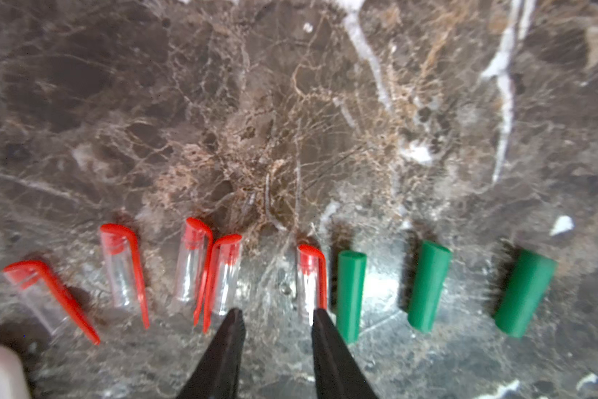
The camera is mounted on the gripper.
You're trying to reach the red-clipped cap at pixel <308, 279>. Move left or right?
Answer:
right
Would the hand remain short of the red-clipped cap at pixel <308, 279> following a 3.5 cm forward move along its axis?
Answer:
no
